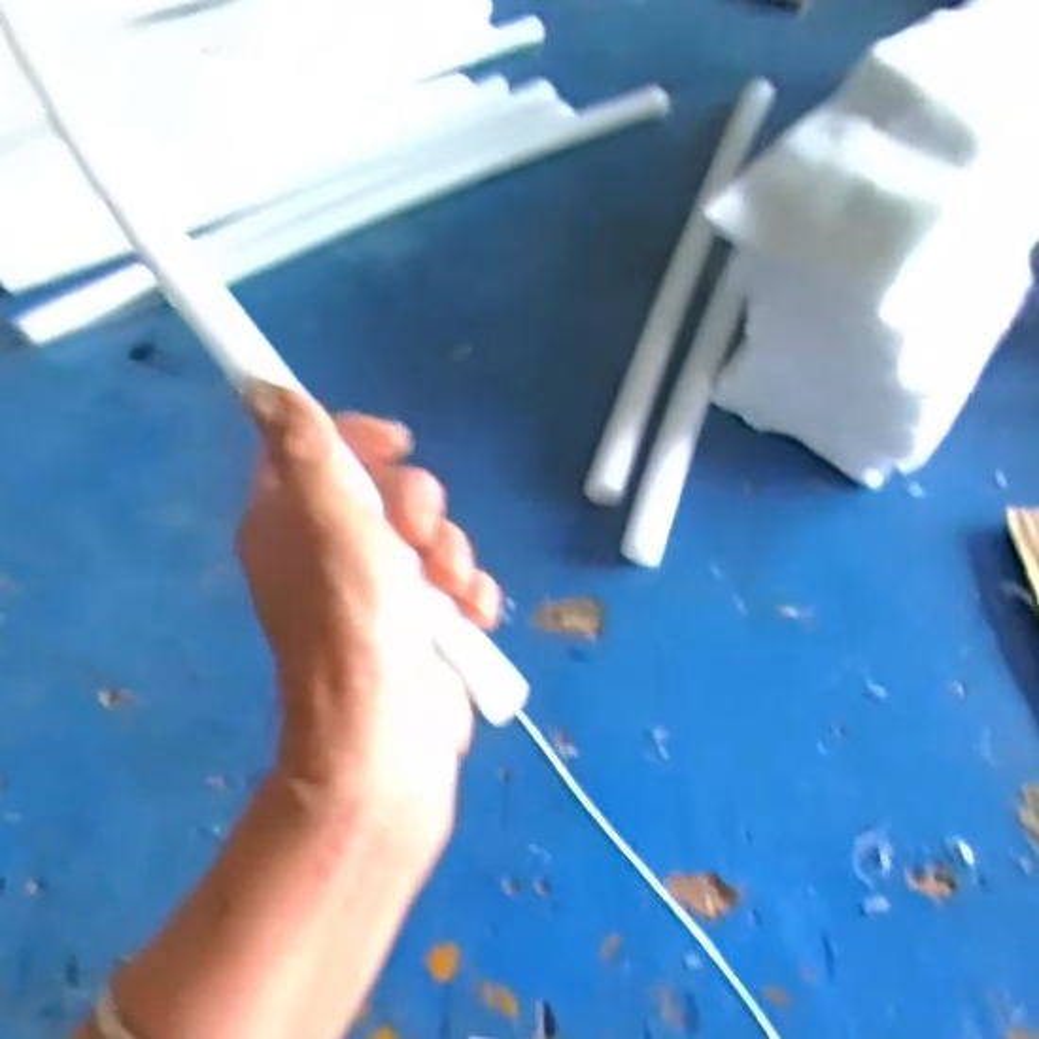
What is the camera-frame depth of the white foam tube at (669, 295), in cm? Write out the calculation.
Edge pixels: (761, 77), (596, 503)
True size across the view ≈ 23.7 cm
Size in the image = sqrt((761 - 596)^2 + (503 - 77)^2) = 457 px
Focal length ≈ 1070 px
Distance = focal length * true size / size in the image = 1070 * 23.7 / 457 = 55.5 cm
